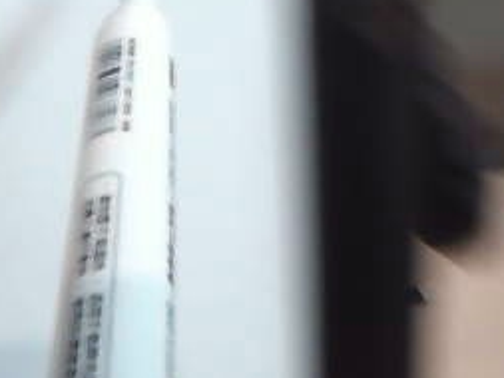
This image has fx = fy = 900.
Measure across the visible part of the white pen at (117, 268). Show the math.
Real size ≈ 1.3 cm
Edge pixels: (67, 262), (172, 275)
Size in pixels = √((172 − 67)² + (275 − 262)²) = 106 px
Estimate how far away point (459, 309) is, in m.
1.783
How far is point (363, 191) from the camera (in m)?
0.262
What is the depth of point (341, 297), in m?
0.279
